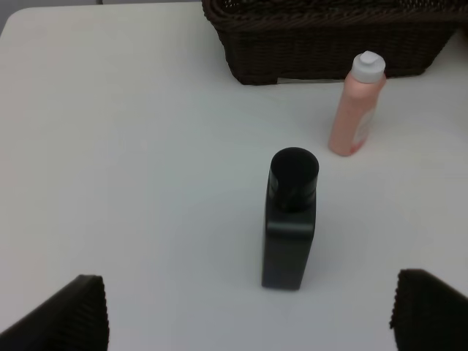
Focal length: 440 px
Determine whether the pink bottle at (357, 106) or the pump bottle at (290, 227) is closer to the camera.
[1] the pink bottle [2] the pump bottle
2

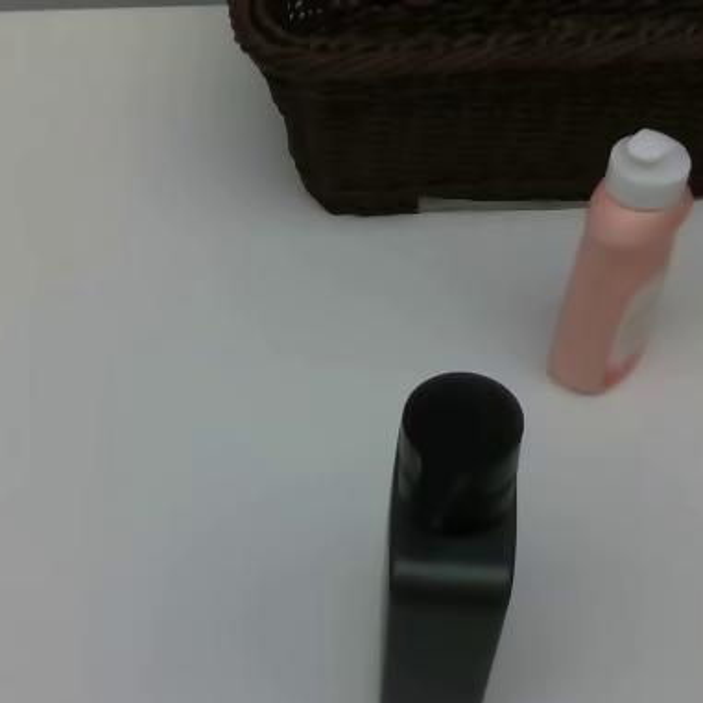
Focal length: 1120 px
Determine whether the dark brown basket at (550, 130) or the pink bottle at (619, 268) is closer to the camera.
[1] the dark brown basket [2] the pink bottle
2

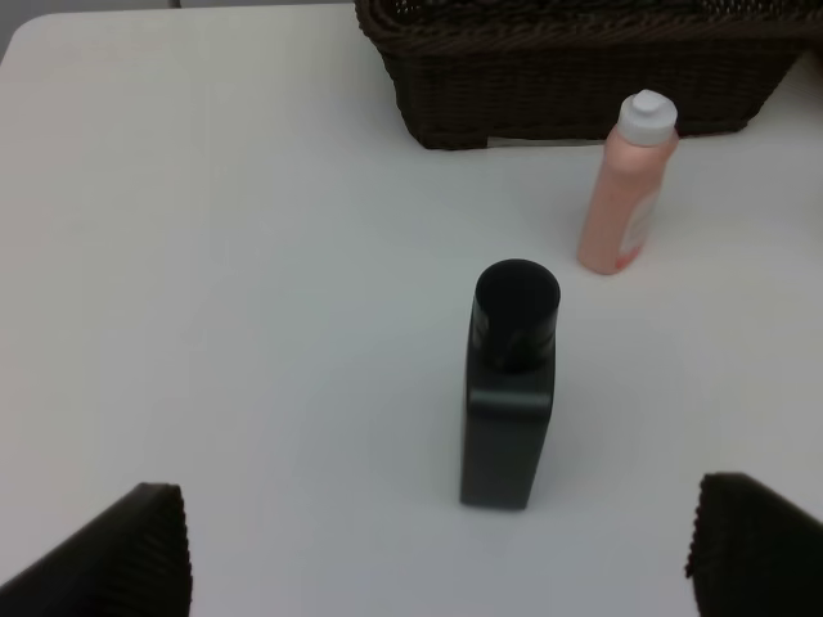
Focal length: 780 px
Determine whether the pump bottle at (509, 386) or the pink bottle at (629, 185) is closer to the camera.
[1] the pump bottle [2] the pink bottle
1

